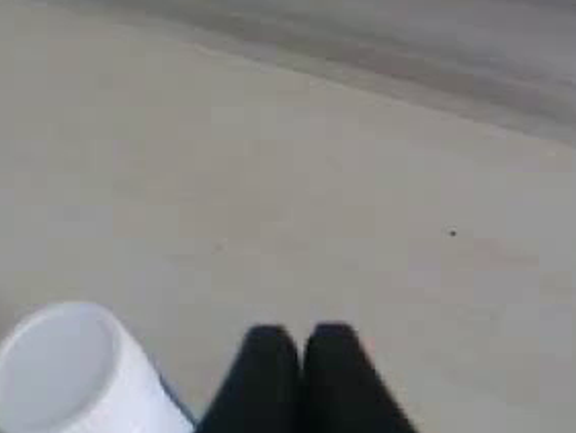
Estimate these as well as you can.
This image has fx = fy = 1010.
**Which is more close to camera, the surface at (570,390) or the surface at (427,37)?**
surface at (570,390)

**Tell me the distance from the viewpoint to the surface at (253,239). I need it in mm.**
345

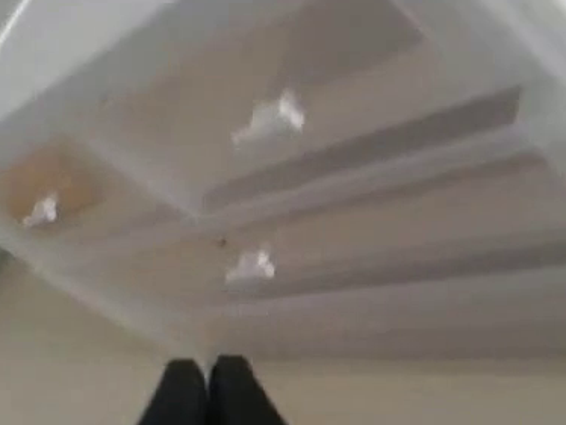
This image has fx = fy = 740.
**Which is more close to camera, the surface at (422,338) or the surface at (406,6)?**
surface at (406,6)

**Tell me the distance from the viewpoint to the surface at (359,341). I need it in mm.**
402

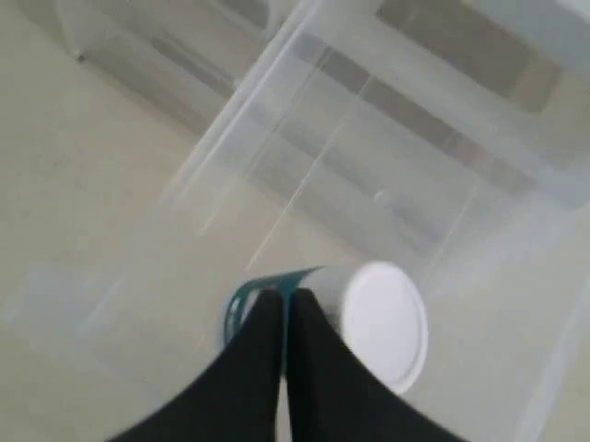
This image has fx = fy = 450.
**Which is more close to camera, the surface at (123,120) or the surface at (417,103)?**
surface at (417,103)

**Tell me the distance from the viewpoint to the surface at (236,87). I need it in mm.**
300

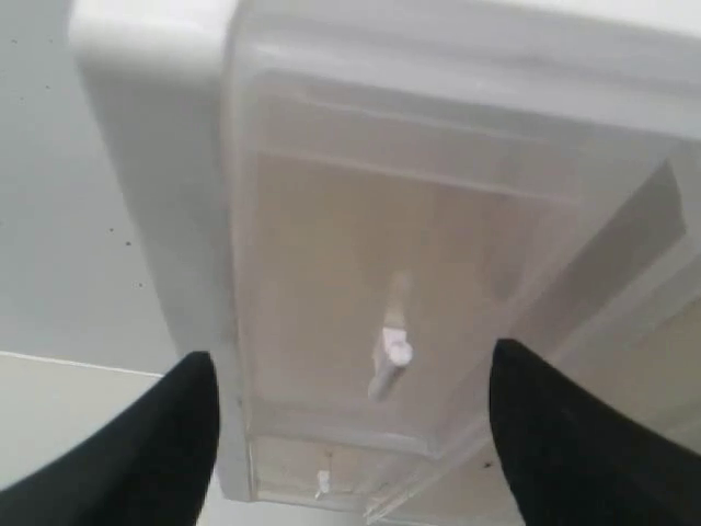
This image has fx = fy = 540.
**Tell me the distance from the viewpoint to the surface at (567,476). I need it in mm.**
76

